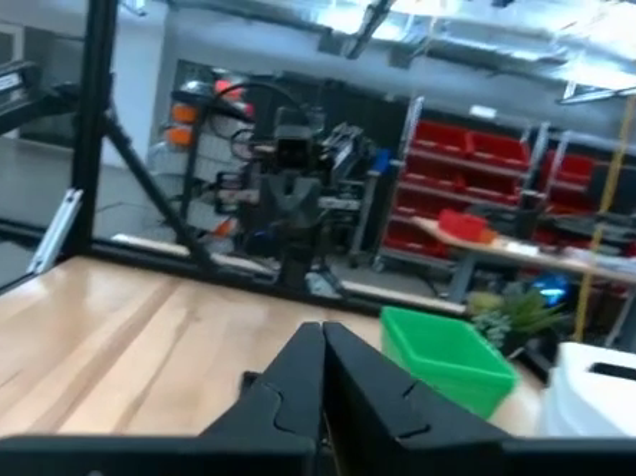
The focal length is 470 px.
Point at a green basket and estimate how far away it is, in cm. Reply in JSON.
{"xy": [434, 344], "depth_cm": 58.3}
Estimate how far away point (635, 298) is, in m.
2.748
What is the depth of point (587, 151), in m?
4.225
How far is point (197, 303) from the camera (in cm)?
65.7
